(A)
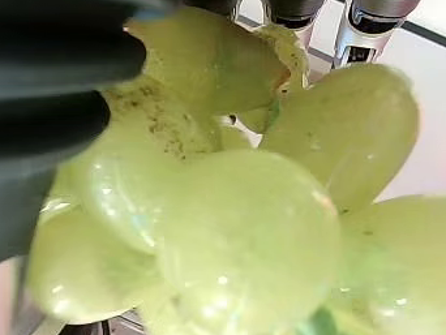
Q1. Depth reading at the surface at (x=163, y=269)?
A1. The camera is separated from the surface at (x=163, y=269) by 2.8 inches.

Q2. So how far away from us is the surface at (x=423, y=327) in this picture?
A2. The range from the camera to the surface at (x=423, y=327) is 2.7 inches.

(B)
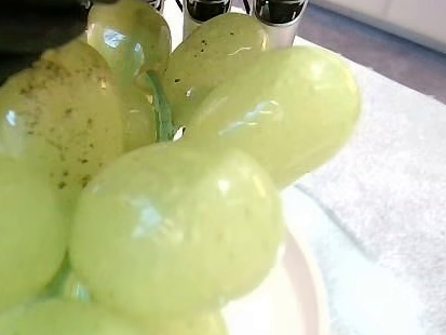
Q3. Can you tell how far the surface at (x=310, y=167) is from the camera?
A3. The camera sees the surface at (x=310, y=167) at a depth of 3.1 inches.

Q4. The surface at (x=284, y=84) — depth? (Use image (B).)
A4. The surface at (x=284, y=84) appears at a camera distance of 2.6 inches.

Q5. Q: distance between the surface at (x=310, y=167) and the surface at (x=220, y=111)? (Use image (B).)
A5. A straight line from the surface at (x=310, y=167) to the surface at (x=220, y=111) would be 0.9 inches long.

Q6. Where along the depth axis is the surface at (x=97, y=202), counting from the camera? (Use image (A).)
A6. Along the camera's viewing axis, the surface at (x=97, y=202) is 3.0 inches out.

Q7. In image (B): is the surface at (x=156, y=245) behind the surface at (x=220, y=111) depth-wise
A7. no

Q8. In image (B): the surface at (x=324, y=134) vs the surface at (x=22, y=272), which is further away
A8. Between the surface at (x=22, y=272) and the surface at (x=324, y=134), the one that lies farther from the camera is the surface at (x=324, y=134).

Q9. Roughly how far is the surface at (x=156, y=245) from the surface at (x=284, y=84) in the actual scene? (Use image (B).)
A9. A string stretched from the surface at (x=156, y=245) to the surface at (x=284, y=84) would measure 1.5 inches.

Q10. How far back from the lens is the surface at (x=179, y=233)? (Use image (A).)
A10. From the lens, the surface at (x=179, y=233) is about 2.7 inches away.

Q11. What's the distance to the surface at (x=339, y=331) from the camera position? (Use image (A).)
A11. The z-distance from the camera to the surface at (x=339, y=331) is 3.2 inches.

